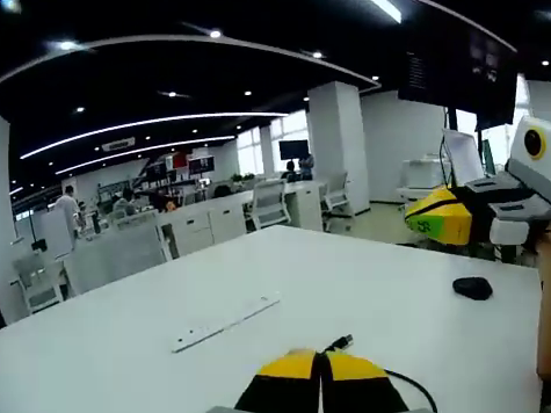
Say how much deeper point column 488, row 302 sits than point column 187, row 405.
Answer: My estimate is 0.07 m.
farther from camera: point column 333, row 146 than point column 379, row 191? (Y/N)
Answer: N
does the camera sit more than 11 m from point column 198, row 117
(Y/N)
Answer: N
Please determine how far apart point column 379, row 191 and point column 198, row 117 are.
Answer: About 4.58 m apart.
